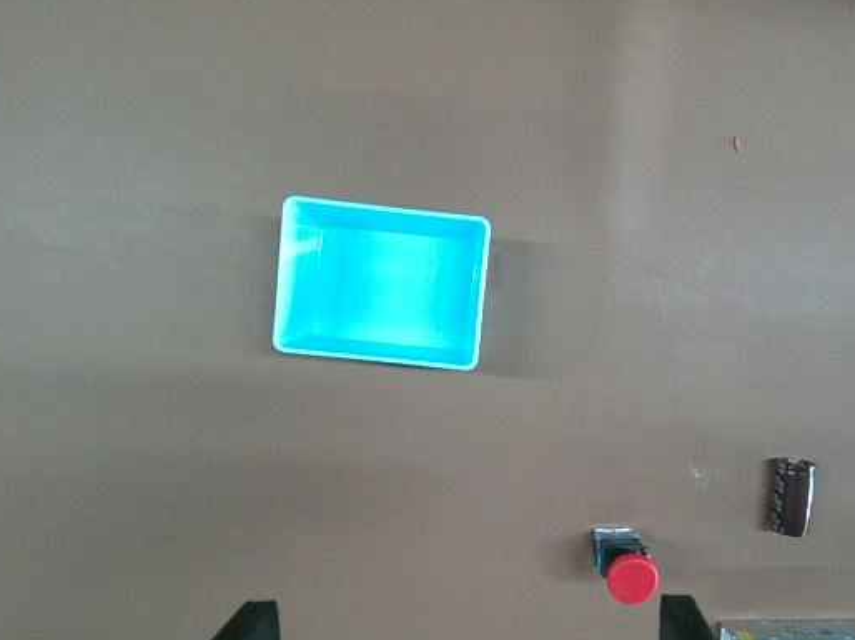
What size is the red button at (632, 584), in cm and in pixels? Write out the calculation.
True size ~ 3.9 cm
Opposite edges: (632, 552), (632, 604)
Apparent size = 604 - 552 = 52 px
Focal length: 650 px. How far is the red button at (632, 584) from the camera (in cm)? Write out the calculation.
Depth = focal length * true size / apparent size = 650 * 3.9 / 52 = 48.8 cm
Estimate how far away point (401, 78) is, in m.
0.506
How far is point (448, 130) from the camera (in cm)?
51.2
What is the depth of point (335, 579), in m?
0.536
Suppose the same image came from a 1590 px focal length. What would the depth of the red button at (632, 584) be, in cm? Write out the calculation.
Depth = focal length * true size / apparent size = 1590 * 3.9 / 52 = 119.2 cm
